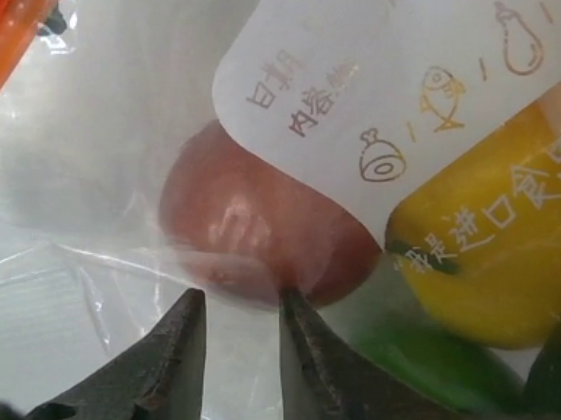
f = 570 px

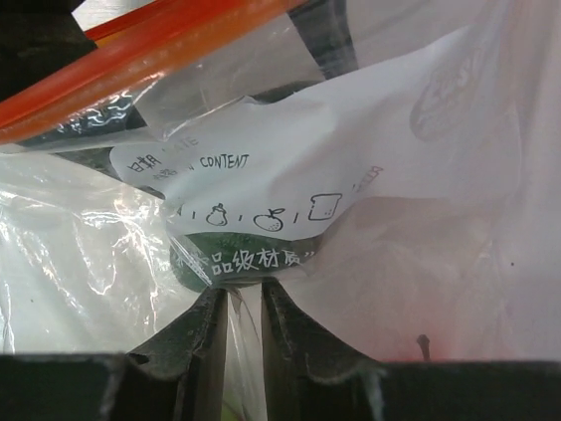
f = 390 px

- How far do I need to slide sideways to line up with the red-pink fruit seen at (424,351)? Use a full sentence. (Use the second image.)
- The left/right gap between the gripper fingers and the red-pink fruit seen at (424,351) measures 88 mm to the right.
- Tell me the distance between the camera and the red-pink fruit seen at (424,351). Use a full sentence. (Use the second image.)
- The red-pink fruit seen at (424,351) is at a depth of 189 mm.
